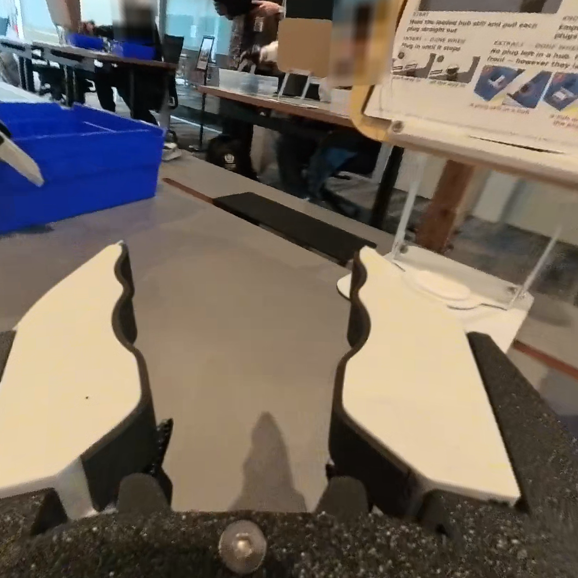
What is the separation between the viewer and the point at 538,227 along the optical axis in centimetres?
348.8

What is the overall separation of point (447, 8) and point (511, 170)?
0.580ft

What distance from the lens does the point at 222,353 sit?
30.6 centimetres

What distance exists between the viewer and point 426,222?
2.572 meters

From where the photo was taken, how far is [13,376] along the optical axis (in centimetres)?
7.1

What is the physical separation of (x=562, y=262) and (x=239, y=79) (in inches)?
98.39

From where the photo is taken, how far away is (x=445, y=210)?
248.5 centimetres

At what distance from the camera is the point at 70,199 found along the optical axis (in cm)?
44.4

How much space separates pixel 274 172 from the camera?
3327 millimetres

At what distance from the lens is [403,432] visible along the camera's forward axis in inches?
2.77

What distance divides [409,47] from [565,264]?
3100mm

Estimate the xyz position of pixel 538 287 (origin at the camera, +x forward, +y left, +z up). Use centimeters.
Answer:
(249.5, -141.9, 2.2)

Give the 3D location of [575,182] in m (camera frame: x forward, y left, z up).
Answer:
(0.360, -0.235, 0.091)

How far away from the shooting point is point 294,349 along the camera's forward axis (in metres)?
0.330

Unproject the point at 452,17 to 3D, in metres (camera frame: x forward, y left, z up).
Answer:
(0.400, -0.155, 0.269)
